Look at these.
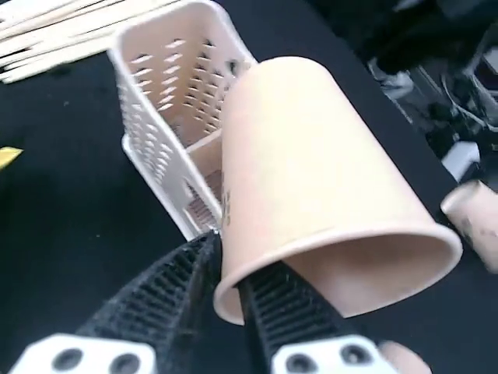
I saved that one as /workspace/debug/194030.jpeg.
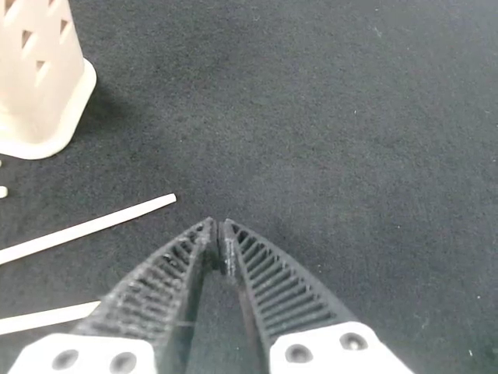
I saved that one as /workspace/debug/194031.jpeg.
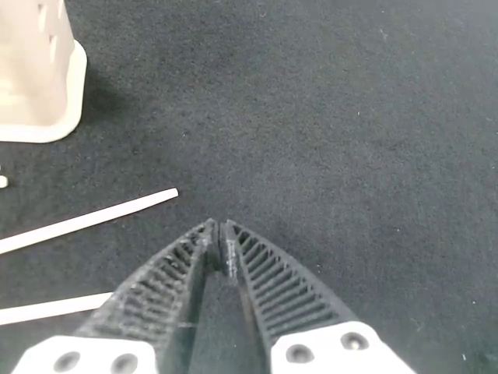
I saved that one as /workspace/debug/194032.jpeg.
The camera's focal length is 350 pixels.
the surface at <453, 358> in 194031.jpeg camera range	0.172 metres
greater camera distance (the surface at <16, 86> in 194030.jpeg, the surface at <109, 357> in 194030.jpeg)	the surface at <16, 86> in 194030.jpeg
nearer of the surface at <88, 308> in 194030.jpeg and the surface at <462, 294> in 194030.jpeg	the surface at <88, 308> in 194030.jpeg
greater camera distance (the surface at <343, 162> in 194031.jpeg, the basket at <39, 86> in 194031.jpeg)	the surface at <343, 162> in 194031.jpeg
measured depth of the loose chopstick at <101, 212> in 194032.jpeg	0.172 metres
